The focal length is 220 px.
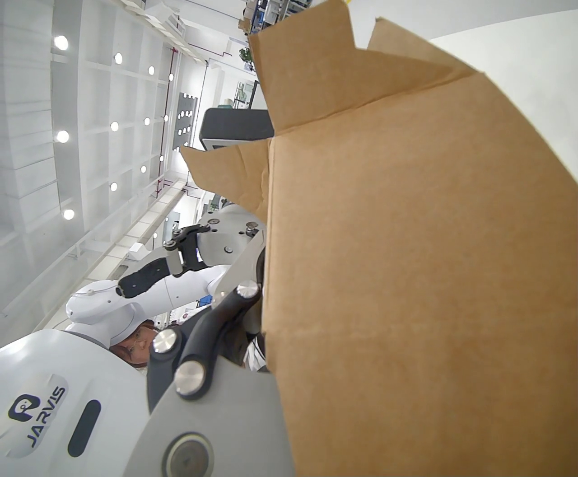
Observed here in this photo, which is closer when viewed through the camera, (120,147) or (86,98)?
(86,98)

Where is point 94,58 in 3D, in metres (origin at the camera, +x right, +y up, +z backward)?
(-3.888, 3.430, -4.000)

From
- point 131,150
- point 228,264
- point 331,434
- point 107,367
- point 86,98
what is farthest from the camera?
point 131,150

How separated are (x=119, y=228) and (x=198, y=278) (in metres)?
6.833

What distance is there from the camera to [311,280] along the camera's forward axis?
6.2 centimetres

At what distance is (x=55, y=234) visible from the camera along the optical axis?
4.138 m

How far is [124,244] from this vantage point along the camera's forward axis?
5.678m

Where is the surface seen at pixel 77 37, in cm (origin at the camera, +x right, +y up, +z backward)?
(-388.1, 355.3, -354.3)

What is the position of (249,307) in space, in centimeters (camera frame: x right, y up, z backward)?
(-1.3, -3.0, -7.9)

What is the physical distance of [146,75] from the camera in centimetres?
548.9

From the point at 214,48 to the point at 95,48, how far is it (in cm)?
322.8

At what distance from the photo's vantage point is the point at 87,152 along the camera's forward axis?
4476mm

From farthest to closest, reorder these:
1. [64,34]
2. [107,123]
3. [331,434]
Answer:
[107,123], [64,34], [331,434]

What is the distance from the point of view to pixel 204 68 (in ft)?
20.714

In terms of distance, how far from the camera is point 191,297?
49.7 centimetres

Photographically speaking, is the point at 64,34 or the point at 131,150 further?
the point at 131,150

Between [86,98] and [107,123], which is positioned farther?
[107,123]

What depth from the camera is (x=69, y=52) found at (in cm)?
352.0

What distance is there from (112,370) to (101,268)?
6.459m

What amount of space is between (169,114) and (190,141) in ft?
3.276

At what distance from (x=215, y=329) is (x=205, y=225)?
0.502 feet

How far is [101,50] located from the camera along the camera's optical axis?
409.1 cm

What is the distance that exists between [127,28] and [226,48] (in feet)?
8.256
